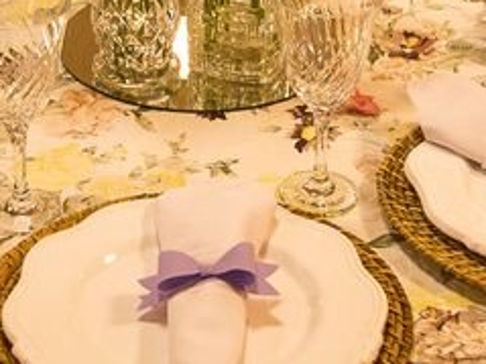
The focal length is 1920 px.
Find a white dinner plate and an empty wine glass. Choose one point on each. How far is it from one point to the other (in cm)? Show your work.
White dinner plate: pixel (133, 350), depth ≈ 138.5 cm
Empty wine glass: pixel (324, 70), depth ≈ 153.3 cm
Difference across the image ≈ 24.8 cm
Depth difference = 153.3 − 138.5 = 14.8 cm
Total distance = √(difference across the image² + depth difference²) = √(24.8² + 14.8²) = 28.9 cm
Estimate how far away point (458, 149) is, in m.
1.59
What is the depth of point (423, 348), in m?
1.41
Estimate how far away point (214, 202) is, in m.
1.48
